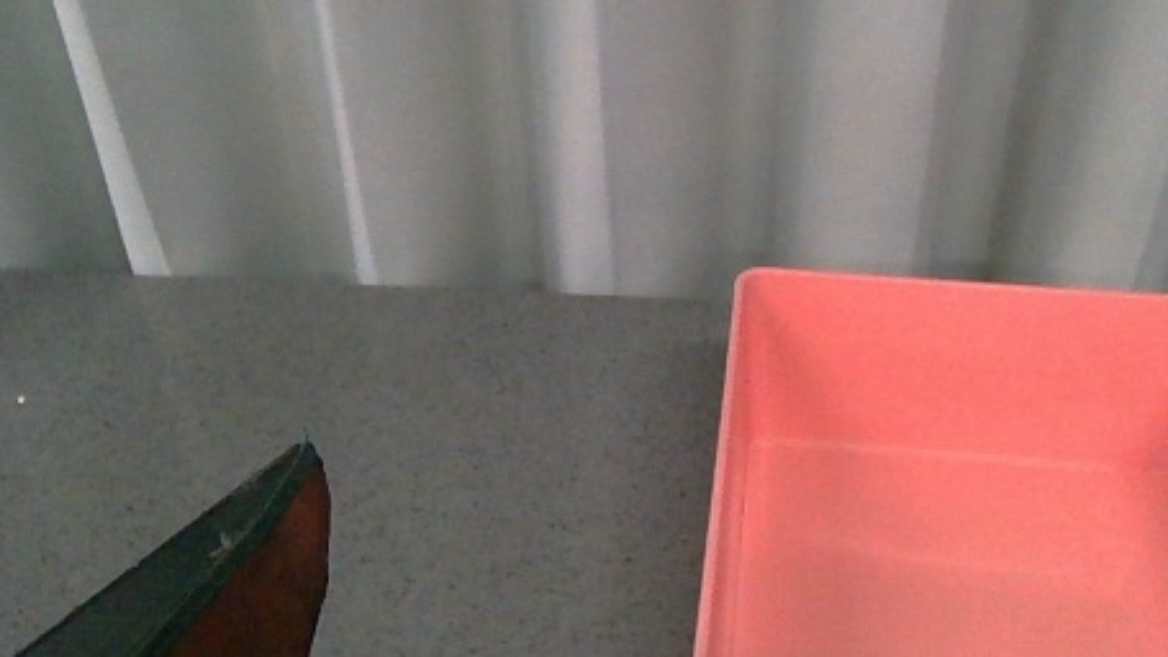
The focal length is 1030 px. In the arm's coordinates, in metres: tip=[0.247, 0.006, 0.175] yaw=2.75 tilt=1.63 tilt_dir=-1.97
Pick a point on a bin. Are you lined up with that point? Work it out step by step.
Bin: pixel (984, 594)
Going straight down, the gripper lands: below the image
Gap right in the image ≈ 0.135 m
Gap up in the image ≈ 0.258 m
Image right, in the arm's axes = (cos(yaw), sin(yaw)) = (cos(2.75), sin(2.75)) = (-0.924, 0.382)
Image up, in the arm's axes = (-sin(yaw), cos(yaw)) = (-0.382, -0.924)
Move = gap right × image right + gap up × image up = 0.135 × (-0.924, 0.382) + 0.258 × (-0.382, -0.924) = (-0.223, -0.187) m
Goal = tip + move = (0.247, 0.006) + (-0.223, -0.187) = (0.024, -0.181) m
Distance to move = √((-0.223)² + (-0.187)²) = 0.291 m
Lined up (within 0.02 m)? 0.291 ≥ 0.02, so no
